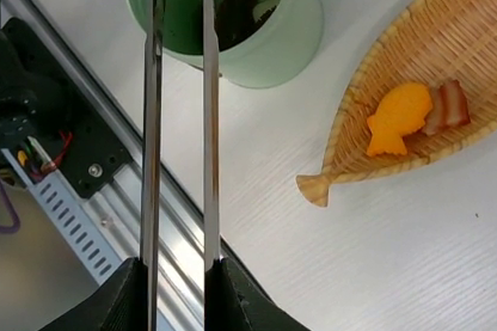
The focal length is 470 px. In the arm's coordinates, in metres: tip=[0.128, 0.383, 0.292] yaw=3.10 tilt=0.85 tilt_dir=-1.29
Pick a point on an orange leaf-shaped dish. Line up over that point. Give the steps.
Orange leaf-shaped dish: pixel (489, 29)
Spot straight below the gripper: (291, 197)
Gap right in the image ≈ 0.144 m
Gap up in the image ≈ 0.129 m
Image right, in the arm's axes = (cos(yaw), sin(yaw)) = (cos(3.10), sin(3.10)) = (-0.999, 0.042)
Image up, in the arm's axes = (-sin(yaw), cos(yaw)) = (-0.042, -0.999)
Move = gap right * image right + gap up * image up = 0.144 * (-0.999, 0.042) + 0.129 * (-0.042, -0.999) = (-0.149, -0.123) m
Goal = tip + move = (0.128, 0.383) + (-0.149, -0.123) = (-0.021, 0.260) m
Length of the move = sqrt((-0.149)^2 + (-0.123)^2) = 0.193 m
Lined up to begin with (within 0.02 m)? 0.193 >= 0.02, so no
